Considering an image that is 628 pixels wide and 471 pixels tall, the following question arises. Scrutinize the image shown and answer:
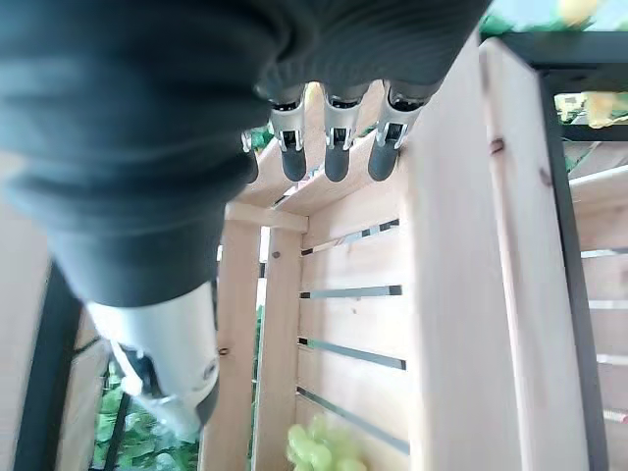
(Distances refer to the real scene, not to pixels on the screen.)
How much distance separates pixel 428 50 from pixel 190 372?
0.102m

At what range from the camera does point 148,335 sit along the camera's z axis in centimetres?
7.4

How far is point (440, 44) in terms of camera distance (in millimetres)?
75

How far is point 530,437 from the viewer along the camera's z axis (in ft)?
0.529

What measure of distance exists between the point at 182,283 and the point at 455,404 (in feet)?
0.412

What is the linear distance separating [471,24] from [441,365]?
0.389 feet

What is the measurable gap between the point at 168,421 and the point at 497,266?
0.165 meters

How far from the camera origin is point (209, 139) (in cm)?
5.5

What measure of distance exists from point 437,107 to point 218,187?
5.56 inches

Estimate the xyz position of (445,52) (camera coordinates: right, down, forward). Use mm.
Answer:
(37, -50, 78)

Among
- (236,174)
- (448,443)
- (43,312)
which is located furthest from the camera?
(43,312)

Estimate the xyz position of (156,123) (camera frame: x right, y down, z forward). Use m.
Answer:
(-0.022, -0.019, 0.047)

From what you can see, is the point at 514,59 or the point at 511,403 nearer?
the point at 511,403

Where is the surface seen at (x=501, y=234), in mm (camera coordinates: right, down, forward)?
(113, -9, 174)

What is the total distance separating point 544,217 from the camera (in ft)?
0.678

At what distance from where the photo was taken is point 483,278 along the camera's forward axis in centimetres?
15.5

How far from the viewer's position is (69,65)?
1.62 inches

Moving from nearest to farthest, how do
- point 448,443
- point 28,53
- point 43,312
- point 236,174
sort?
1. point 28,53
2. point 236,174
3. point 448,443
4. point 43,312

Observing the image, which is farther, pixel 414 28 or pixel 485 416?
pixel 485 416

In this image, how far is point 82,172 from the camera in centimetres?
5.1

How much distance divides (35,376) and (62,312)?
40 mm

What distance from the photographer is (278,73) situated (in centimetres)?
7.7

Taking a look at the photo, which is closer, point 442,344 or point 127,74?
point 127,74
